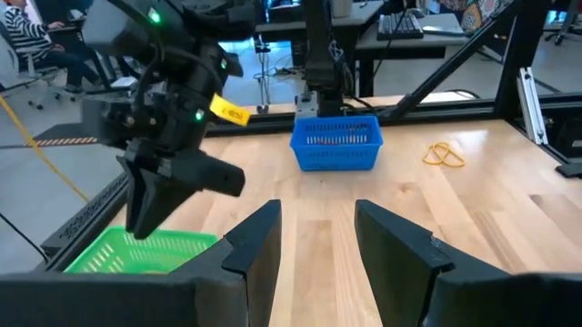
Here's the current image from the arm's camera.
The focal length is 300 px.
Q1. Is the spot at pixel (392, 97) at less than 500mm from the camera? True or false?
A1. False.

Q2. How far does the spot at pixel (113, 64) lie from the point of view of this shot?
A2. 4474mm.

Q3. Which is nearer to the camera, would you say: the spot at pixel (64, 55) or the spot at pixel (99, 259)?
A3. The spot at pixel (99, 259).

